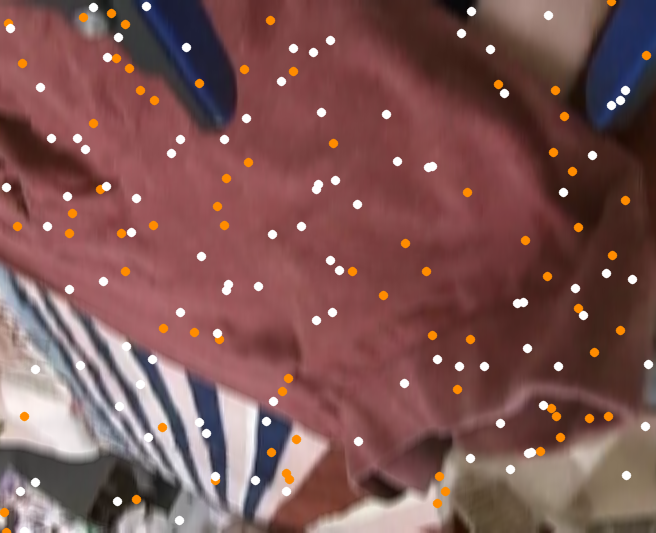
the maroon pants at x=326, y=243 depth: 15.9 cm.
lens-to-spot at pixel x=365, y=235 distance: 15.0 cm.
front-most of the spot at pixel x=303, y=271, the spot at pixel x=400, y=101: The spot at pixel x=400, y=101.
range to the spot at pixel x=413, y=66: 11.2 cm.
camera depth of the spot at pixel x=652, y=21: 6.4 cm.
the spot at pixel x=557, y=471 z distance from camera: 12.3 cm.
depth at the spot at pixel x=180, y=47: 8.4 cm.
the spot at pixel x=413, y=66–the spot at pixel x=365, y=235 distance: 5.5 cm.
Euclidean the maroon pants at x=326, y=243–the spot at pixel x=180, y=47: 8.6 cm.
